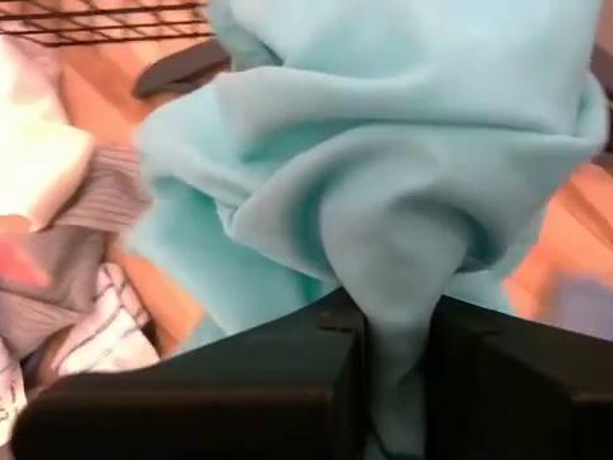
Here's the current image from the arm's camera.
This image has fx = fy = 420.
What is the distance between the camera and point (41,248)? Tell me briefly. It's about 12.1 inches away.
Estimate depth: point (557,313). Tell me briefly. Point (557,313) sits about 11.1 inches away.
Distance of point (506,23) from the lens? Tell me briefly. Point (506,23) sits about 3.0 inches away.
What's the range from the camera to point (391,222)? Tell me briefly. It's 3.1 inches away.
What's the camera depth reading for point (419,340)? Tell me briefly. 3.2 inches or so.
For this image, determine the depth of point (69,280). Tell me briefly. Close to 12.7 inches.
Let me know the depth of point (454,422). Tell me briefly. Roughly 2.7 inches from the viewpoint.
Between point (41,248) and point (557,313), what's the distance? Tell me briefly. Estimated: 14.5 inches.
